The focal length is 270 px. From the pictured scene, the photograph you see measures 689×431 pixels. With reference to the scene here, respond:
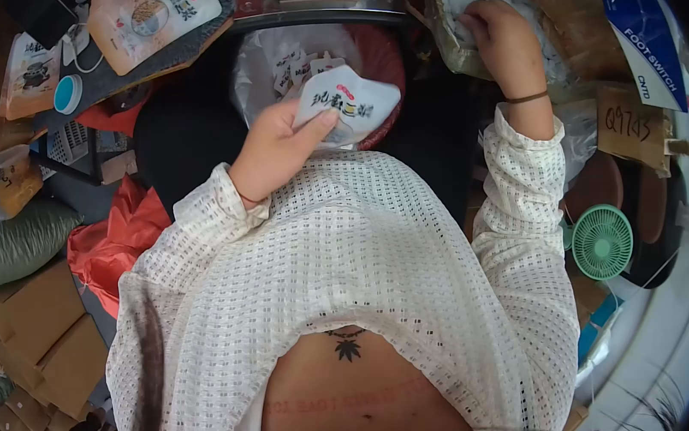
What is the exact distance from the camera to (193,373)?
0.148 metres

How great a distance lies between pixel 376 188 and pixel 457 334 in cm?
21.6

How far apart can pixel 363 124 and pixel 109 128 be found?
527 mm

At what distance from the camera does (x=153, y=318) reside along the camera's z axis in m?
0.212

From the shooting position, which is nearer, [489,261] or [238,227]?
[238,227]

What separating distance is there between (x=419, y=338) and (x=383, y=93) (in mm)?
207

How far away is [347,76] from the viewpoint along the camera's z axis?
0.673 ft

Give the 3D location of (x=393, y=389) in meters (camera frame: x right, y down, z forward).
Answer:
(0.041, 0.135, 0.174)

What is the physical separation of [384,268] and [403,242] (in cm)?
6.3

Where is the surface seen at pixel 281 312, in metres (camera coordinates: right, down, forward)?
(-0.050, 0.078, 0.200)

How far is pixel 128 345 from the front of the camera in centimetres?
17.4

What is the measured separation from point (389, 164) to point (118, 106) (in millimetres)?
680

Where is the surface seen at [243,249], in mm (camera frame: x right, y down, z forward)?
(-98, 33, 244)

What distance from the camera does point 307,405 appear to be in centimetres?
16.1

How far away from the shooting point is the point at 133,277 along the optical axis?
253 mm

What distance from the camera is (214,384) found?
0.149 metres

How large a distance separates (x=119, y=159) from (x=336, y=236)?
1075 millimetres

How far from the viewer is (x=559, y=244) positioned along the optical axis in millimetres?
267

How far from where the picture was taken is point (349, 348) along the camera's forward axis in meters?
0.201
